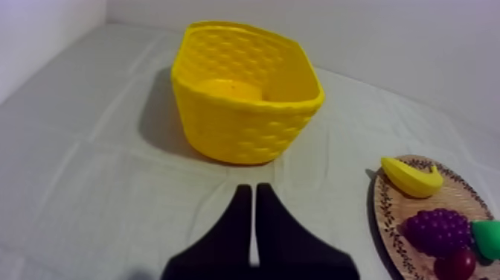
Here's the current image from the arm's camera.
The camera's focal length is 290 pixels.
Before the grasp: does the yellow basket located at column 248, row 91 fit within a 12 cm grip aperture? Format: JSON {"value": false}
